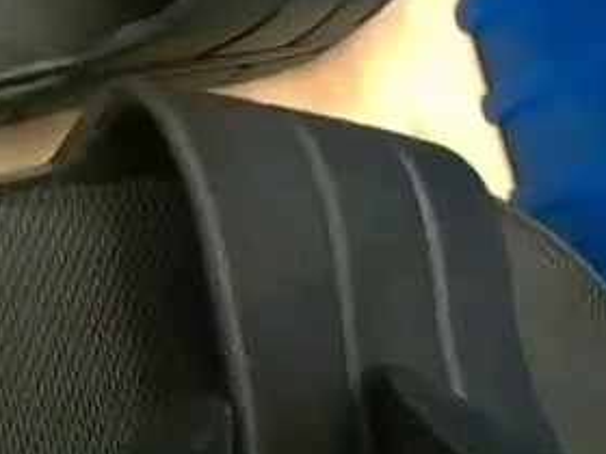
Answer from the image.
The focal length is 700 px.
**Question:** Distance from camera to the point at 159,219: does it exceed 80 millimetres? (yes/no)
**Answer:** Yes.

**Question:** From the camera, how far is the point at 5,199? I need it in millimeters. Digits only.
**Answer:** 110

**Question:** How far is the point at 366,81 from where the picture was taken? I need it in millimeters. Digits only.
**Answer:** 199

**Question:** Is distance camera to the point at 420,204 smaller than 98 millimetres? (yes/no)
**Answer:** No.

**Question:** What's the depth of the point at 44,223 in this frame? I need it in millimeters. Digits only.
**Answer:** 111

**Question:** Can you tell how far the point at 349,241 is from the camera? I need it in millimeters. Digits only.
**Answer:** 108

